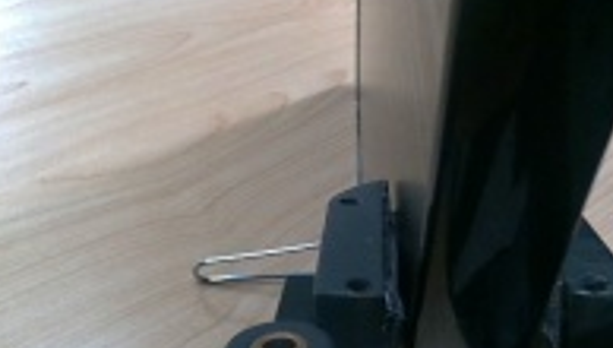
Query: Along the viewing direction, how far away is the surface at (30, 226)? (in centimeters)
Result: around 29.5 cm
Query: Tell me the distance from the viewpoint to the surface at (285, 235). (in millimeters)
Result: around 326 mm
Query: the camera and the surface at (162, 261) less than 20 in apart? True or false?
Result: true
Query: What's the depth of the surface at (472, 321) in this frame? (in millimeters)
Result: around 71 mm
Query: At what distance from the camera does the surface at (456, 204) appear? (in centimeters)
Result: around 6.3 cm
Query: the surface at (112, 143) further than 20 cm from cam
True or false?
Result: true
